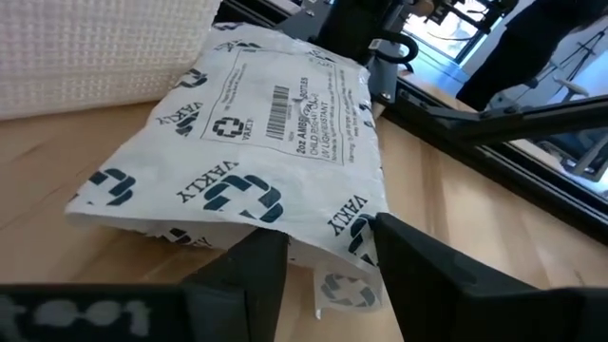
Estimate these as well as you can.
Operator: how far is the white patterned pack at (x=252, y=155) off the gripper centerline, left or right, in cm? Round it.
Robot: 3cm to the left
Operator: What up/down adjustment of the end effector, in its own frame, centers it on the white patterned pack at (x=252, y=155), in cm? Round it.
Robot: 2cm up
